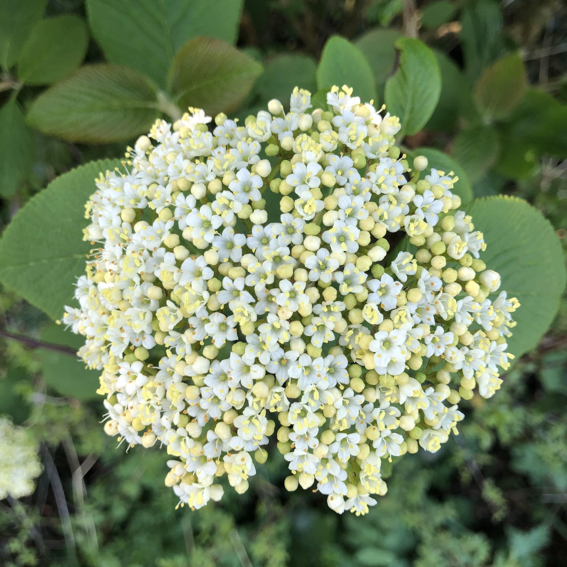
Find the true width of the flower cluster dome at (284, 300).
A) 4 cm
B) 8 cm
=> B
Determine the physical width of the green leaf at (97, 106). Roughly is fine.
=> 2 cm.
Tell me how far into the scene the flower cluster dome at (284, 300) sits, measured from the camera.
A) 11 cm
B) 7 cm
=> A
